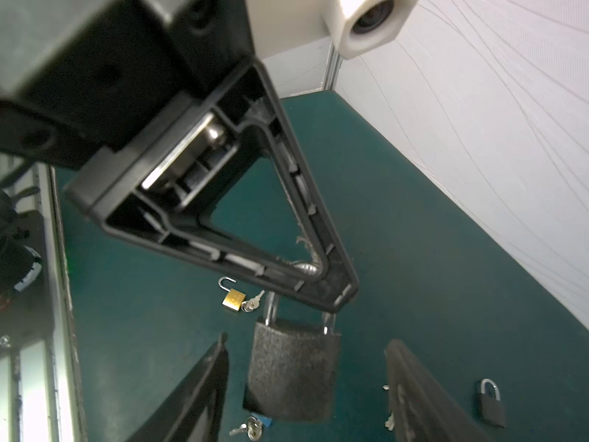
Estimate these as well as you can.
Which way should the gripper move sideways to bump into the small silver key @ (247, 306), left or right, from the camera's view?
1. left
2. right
1. left

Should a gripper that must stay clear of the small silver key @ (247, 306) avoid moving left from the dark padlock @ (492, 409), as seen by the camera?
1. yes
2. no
1. yes

